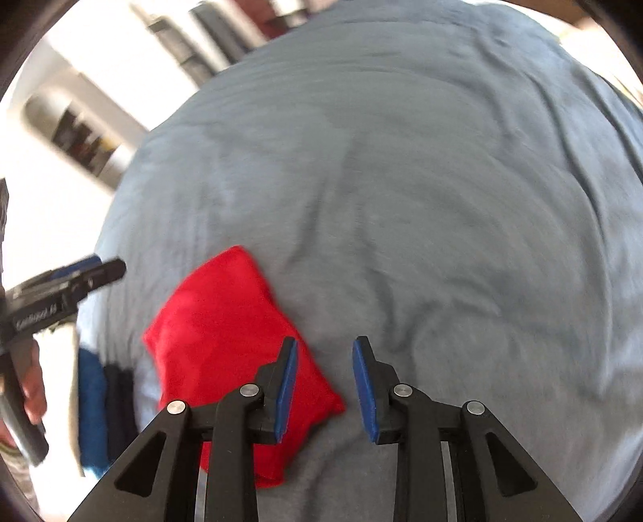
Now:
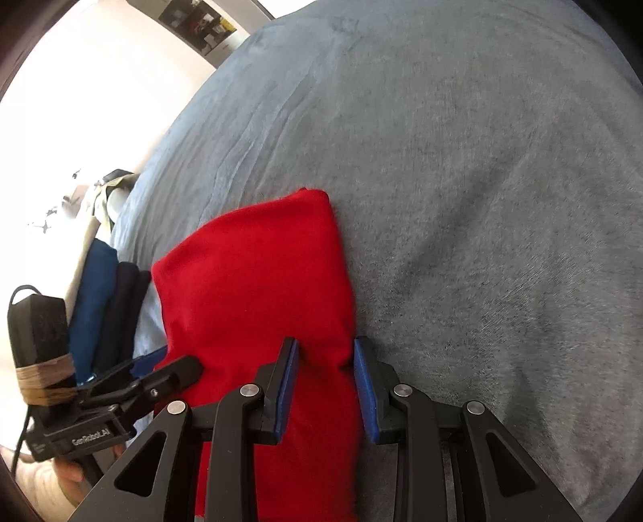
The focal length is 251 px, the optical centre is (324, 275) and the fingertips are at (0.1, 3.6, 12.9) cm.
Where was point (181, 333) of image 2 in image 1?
[172, 371]
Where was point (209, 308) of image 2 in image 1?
[192, 343]
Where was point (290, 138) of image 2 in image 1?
[210, 227]
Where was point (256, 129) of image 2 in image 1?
[183, 230]
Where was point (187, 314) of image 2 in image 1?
[176, 354]
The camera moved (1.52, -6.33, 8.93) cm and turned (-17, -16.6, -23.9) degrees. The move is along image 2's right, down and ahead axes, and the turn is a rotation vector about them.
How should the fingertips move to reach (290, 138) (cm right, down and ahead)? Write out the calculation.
In image 1: (210, 227)
Lens distortion: too large to triangulate
Depth by eye ≈ 15.4 cm
Right of the camera ≈ -2.4 cm
Down from the camera ≈ -9.5 cm
From the fingertips = (right, down, depth) − fingertips = (-2.4, -9.5, 15.4) − (0.1, 3.6, 12.9) = (-2.5, -13.1, 2.5) cm
Between the fingers? no
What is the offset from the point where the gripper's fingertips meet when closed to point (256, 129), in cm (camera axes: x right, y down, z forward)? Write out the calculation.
In image 1: (183, 230)
Lens distortion: too large to triangulate
Depth by eye ≈ 18.9 cm
Right of the camera ≈ -6.1 cm
Down from the camera ≈ -12.9 cm
From the fingertips = (right, down, depth) − fingertips = (-6.1, -12.9, 18.9) − (0.1, 3.6, 12.9) = (-6.2, -16.5, 6.0) cm
Between the fingers? no
